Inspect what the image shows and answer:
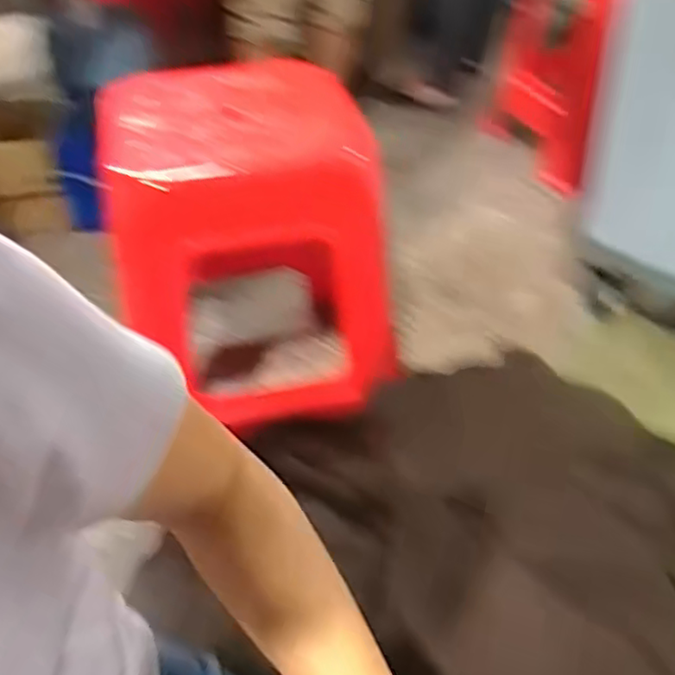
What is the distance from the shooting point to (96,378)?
0.839 ft

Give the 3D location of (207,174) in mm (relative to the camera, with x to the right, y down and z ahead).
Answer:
(-145, -182, 743)

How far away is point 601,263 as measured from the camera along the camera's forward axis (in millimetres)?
1188

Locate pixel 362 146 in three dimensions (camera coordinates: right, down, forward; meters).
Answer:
(0.029, -0.226, 0.784)

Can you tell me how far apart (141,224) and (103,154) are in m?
0.09

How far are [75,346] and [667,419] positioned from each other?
3.918ft

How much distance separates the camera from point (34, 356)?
0.721 ft

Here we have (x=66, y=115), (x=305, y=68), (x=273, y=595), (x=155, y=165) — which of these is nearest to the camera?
(x=273, y=595)

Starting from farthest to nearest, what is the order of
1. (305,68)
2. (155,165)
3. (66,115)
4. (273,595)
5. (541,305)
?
(66,115), (541,305), (305,68), (155,165), (273,595)

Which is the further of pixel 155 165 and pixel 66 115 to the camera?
pixel 66 115

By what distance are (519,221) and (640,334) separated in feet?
1.37

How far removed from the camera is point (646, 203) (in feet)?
5.11

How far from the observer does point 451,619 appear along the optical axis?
1.760ft

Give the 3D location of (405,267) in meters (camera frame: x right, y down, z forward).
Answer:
(0.146, -0.152, 1.434)

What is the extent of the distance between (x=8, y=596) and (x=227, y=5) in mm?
1496

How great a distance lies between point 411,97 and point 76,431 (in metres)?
2.09

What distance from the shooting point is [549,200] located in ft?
5.65

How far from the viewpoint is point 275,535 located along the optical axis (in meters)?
0.38

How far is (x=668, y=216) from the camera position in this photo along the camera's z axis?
152.5cm

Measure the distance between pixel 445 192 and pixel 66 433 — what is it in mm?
1612

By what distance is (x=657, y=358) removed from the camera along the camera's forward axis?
50.07 inches

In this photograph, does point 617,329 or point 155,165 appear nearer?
point 155,165

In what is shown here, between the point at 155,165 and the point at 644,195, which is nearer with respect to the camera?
the point at 155,165
